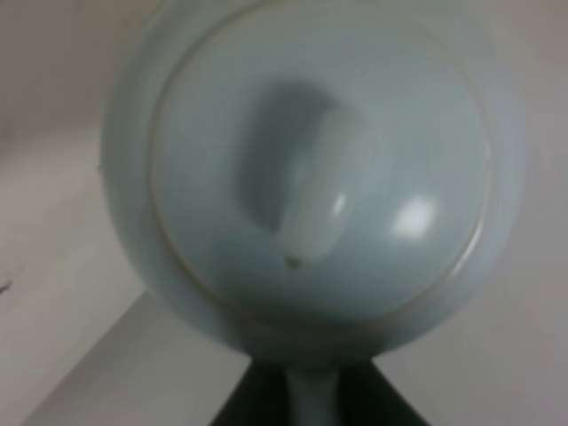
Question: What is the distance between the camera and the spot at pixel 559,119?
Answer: 37.4 centimeters.

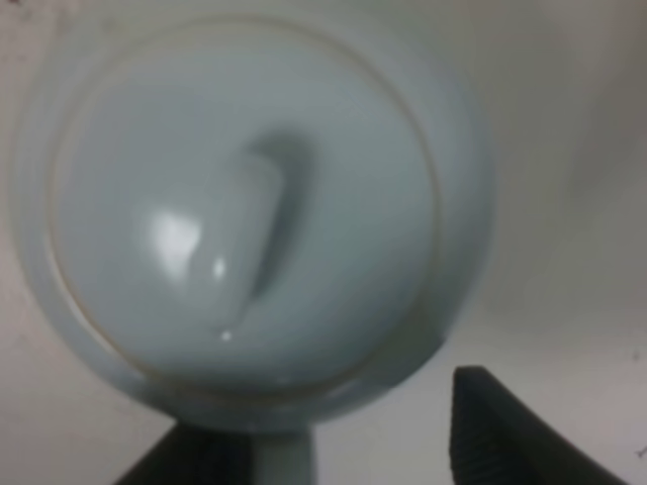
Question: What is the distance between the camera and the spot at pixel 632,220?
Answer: 15.0 centimeters.

